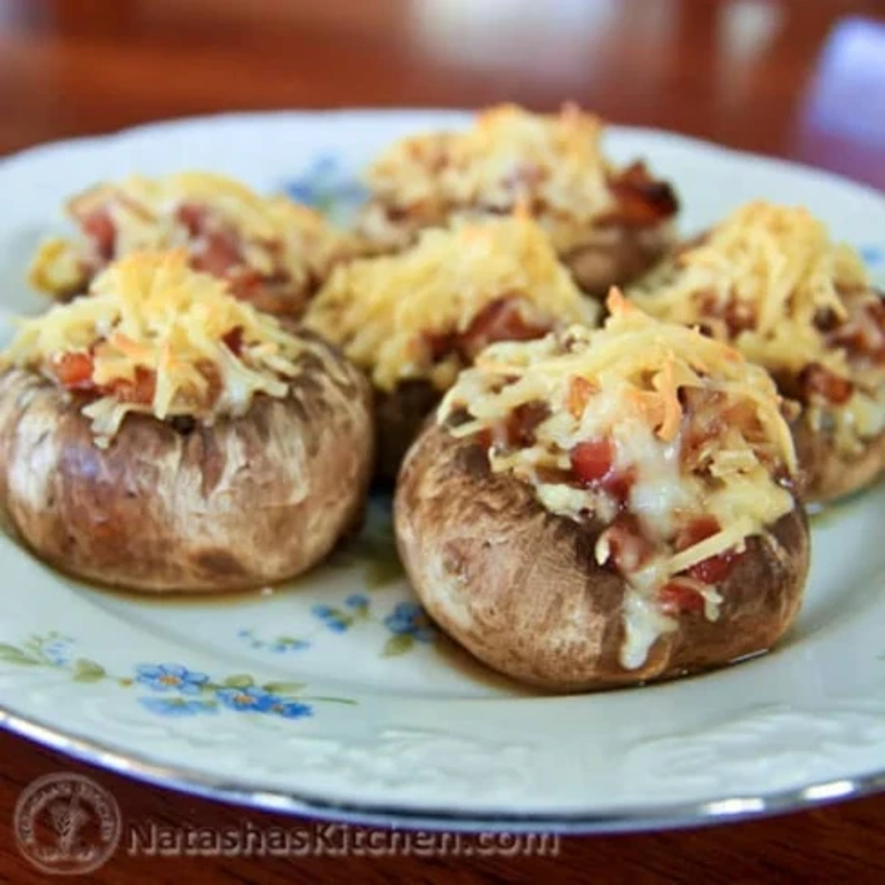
camera depth of the brown mushroom cap at pixel x=559, y=577: 26.3 centimeters
camera depth of the stuffed mushroom at pixel x=606, y=508: 26.3 centimeters
camera depth of point x=214, y=445: 27.9 centimeters
camera depth of point x=369, y=641: 28.1 centimeters
camera depth of point x=704, y=615: 26.2 centimeters
